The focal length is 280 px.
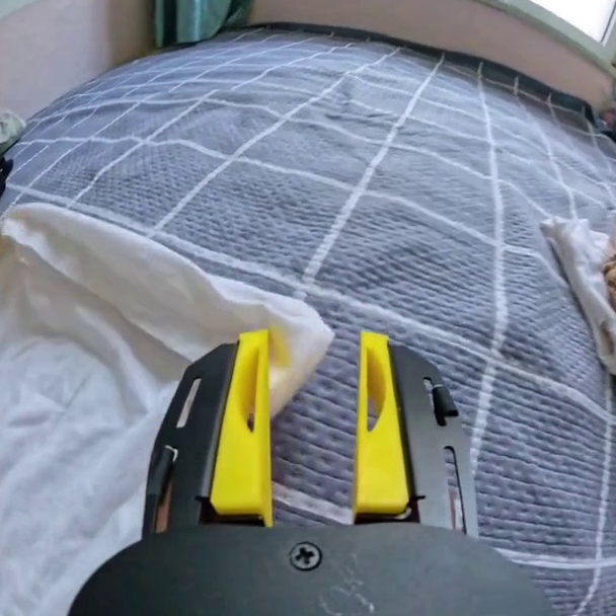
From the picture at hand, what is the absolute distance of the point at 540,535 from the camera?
140mm

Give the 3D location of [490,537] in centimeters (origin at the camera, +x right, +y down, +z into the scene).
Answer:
(14.5, 17.9, 14.8)

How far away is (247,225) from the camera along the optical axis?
311 millimetres

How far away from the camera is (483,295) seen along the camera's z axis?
0.873 feet

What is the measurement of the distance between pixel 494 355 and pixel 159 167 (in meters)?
0.49

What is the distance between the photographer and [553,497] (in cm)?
15.6

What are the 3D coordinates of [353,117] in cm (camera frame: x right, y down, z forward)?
(8.2, -37.8, 49.1)

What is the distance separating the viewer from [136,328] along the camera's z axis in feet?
0.76

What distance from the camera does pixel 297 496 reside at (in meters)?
0.17

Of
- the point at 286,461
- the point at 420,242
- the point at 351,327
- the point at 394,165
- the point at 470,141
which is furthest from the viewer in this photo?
the point at 470,141

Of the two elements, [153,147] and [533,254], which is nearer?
[533,254]

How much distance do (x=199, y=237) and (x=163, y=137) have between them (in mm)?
291

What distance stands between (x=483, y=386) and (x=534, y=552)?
16.4cm

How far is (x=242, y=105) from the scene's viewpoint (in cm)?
48.9

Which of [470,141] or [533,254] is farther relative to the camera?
[470,141]

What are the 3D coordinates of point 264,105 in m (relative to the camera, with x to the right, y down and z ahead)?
(-0.091, -0.405, 0.493)

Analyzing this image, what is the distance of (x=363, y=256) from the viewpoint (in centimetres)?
28.8

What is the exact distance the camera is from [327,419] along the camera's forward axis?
204 millimetres

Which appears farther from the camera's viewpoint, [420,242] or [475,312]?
[420,242]

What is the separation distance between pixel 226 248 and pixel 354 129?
1.157 ft

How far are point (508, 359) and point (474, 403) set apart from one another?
2.49 inches

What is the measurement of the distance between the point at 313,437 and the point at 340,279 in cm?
14.8

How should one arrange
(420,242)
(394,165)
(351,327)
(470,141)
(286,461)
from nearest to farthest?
(286,461) → (351,327) → (420,242) → (394,165) → (470,141)
